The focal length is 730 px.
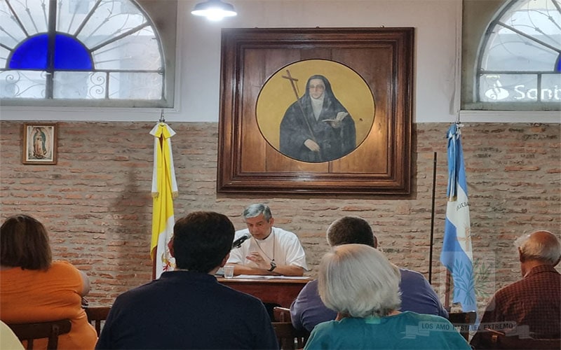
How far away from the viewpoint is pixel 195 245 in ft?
9.51

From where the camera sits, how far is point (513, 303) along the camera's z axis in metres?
4.13

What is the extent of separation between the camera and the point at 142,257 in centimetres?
820

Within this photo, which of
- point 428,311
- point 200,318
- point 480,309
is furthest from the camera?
point 480,309

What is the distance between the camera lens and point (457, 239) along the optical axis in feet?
24.3

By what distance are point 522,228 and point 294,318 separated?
16.2 feet

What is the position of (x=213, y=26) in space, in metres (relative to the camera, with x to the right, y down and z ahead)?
(-0.76, -1.70, 8.26)

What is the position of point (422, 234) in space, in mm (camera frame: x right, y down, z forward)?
(1554, 649, 7945)

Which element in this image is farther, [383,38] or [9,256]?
[383,38]

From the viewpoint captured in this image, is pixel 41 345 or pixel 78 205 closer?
pixel 41 345

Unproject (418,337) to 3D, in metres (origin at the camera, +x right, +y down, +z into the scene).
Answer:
(0.49, 0.58, 2.58)

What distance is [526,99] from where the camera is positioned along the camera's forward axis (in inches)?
321

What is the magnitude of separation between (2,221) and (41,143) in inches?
40.3

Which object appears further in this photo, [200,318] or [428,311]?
[428,311]

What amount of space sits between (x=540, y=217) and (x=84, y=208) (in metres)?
5.09

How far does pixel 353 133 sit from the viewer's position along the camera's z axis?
26.5 feet

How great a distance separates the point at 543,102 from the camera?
26.6 feet

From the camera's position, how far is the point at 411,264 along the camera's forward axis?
314 inches

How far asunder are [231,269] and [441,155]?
3.08 metres

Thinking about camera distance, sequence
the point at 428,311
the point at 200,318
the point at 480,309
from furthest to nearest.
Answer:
the point at 480,309
the point at 428,311
the point at 200,318

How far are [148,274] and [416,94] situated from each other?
11.9ft

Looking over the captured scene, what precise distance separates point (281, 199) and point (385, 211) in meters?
1.15

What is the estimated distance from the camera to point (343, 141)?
8055mm
